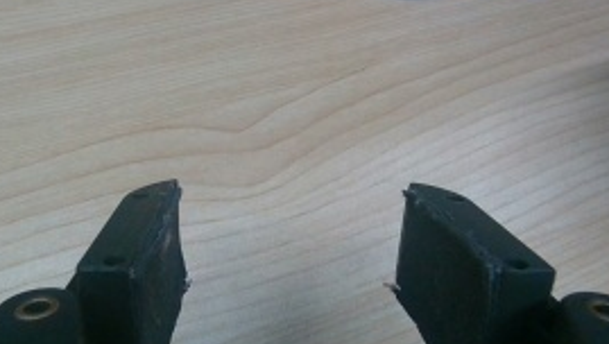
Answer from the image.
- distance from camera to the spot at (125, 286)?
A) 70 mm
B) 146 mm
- A) 70 mm
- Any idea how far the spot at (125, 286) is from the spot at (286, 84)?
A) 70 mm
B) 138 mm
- B) 138 mm
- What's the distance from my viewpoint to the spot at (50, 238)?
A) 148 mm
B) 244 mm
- A) 148 mm
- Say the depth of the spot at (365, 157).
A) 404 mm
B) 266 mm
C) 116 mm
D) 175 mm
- D) 175 mm
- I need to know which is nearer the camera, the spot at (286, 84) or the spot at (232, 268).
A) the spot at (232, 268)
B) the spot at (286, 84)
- A) the spot at (232, 268)
